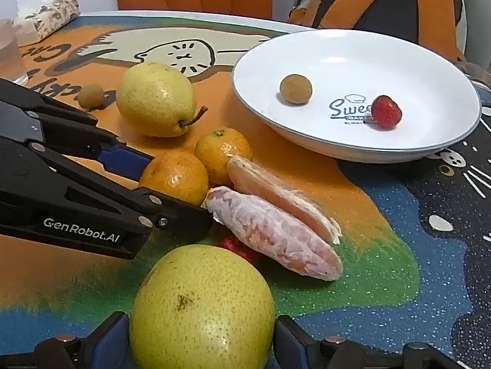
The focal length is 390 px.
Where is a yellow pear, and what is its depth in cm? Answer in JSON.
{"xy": [156, 98], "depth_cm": 27.9}
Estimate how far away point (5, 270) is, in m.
0.251
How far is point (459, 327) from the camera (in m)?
0.168
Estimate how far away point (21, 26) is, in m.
0.607
